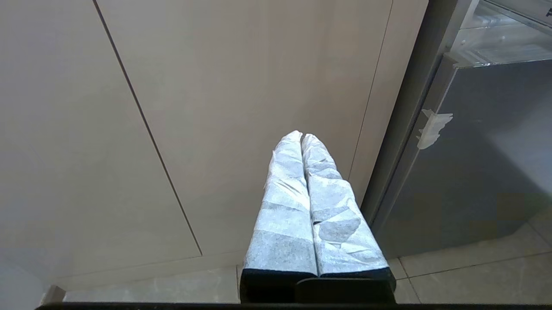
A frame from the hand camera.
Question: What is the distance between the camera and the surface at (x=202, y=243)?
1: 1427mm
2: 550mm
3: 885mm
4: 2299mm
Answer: 3

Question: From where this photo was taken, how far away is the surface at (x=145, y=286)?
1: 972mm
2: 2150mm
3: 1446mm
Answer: 1

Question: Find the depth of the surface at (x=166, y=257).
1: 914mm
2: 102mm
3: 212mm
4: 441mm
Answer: 1

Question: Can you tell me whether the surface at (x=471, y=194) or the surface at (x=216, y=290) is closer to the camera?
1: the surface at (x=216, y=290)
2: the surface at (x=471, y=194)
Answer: 2

